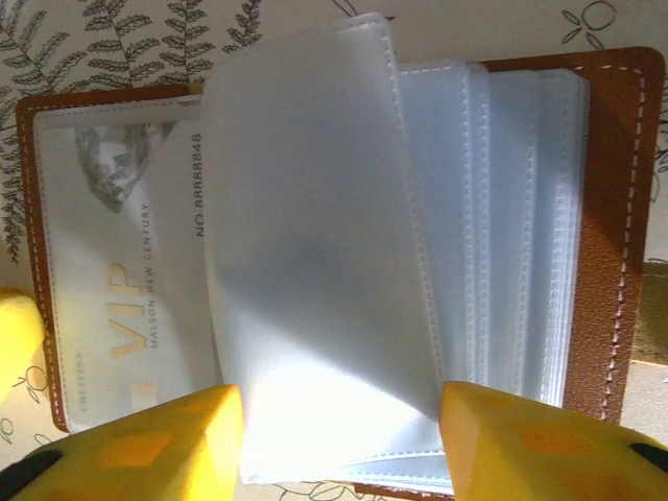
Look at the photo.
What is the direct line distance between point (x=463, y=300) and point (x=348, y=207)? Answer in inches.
approx 1.3 inches
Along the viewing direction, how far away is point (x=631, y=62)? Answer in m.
Roughly 0.080 metres.
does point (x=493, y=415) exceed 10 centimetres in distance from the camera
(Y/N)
N
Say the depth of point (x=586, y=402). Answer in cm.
Point (x=586, y=402) sits about 9.1 centimetres away.
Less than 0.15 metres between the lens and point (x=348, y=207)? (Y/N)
Y
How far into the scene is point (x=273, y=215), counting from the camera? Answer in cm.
Looks like 9.0 centimetres.
